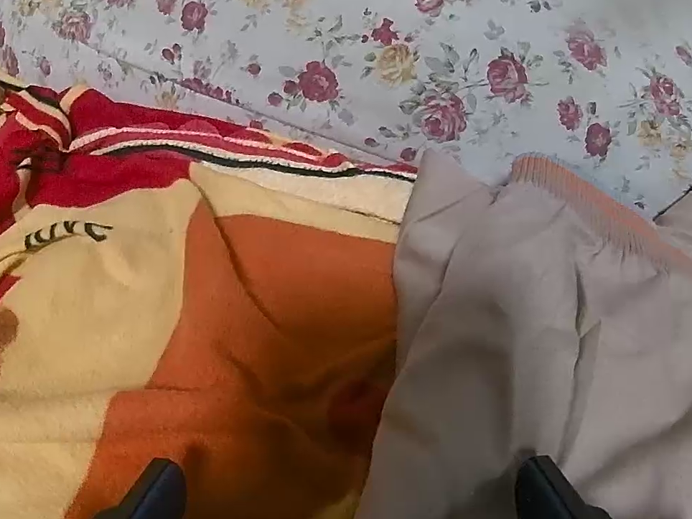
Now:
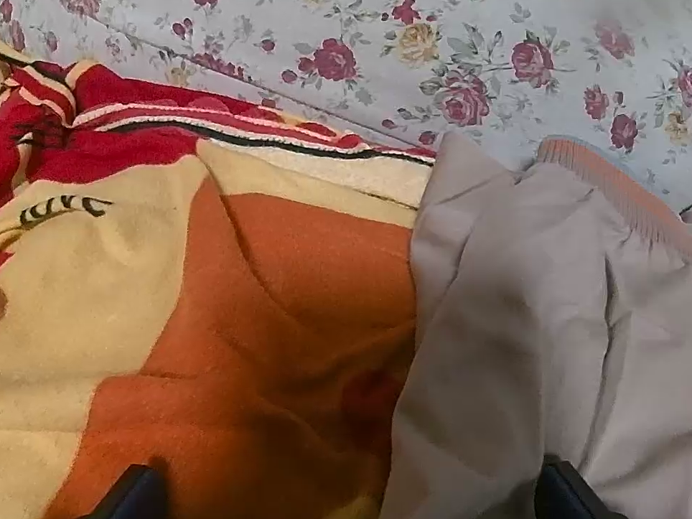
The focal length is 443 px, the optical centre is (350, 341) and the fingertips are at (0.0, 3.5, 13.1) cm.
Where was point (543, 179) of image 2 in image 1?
[518, 198]
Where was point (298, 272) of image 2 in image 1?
[289, 290]
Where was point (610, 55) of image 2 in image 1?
[583, 67]
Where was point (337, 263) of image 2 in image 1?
[324, 280]
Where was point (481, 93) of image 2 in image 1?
[458, 110]
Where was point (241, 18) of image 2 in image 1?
[227, 43]
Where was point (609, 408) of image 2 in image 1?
[581, 412]
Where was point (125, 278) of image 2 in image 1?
[128, 300]
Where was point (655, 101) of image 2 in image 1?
[628, 109]
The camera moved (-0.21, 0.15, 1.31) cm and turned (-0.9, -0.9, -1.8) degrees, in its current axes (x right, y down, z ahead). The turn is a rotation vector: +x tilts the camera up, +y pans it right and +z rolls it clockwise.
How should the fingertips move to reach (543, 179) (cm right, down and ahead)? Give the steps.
In image 1: (518, 198)
Lens distortion: too large to triangulate
Depth ≈ 16.9 cm
Right of the camera ≈ 8.3 cm
Down from the camera ≈ -7.0 cm
From the fingertips = (right, down, depth) − fingertips = (8.3, -7.0, 16.9) − (0.0, 3.5, 13.1) = (8.3, -10.5, 3.8) cm
Would the fingertips close on that exact spot? no
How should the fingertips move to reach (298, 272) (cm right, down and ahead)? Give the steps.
In image 1: (289, 290)
Lens distortion: small
Corrected for the turn = (289, 290) rotated by (0.9, 0.9, 1.8) degrees = (298, 281)
Disparity in y = 281 − 272 = 9 px, too small to triangulate
Depth ≈ 16.1 cm
Right of the camera = (x − centre x) × depth ÷ focal length = (298 − 350) × 16.1 ÷ 443 = -1.9 cm
Down from the camera = (y − centre y) × depth ÷ focal length = (272 − 341) × 16.1 ÷ 443 = -2.5 cm
From the fingertips = (right, down, depth) − fingertips = (-1.9, -2.5, 16.1) − (0.0, 3.5, 13.1) = (-1.9, -6.0, 3.0) cm
Would the fingertips close on that exact spot? no
